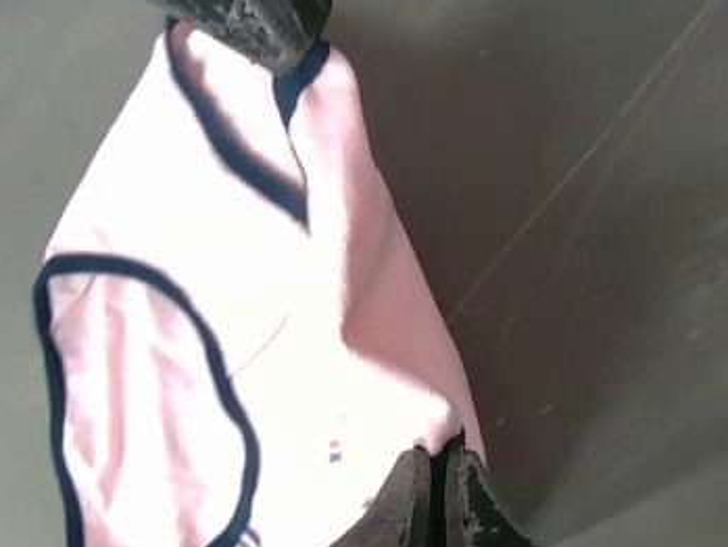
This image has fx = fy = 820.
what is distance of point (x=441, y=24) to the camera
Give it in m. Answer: 0.248 meters
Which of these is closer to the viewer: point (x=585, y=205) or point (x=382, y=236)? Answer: point (x=382, y=236)
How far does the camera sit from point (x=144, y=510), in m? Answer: 0.317 meters
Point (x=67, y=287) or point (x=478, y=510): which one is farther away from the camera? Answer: point (x=67, y=287)
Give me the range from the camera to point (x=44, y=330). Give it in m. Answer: 0.359 meters
